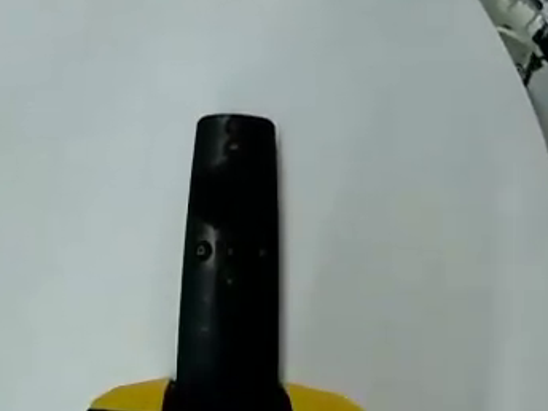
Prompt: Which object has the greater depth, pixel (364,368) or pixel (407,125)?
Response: Pixel (407,125) sits farther back.

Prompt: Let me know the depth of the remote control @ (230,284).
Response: Roughly 0.113 meters.

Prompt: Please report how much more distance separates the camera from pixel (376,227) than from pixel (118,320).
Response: About 0.033 meters further away.

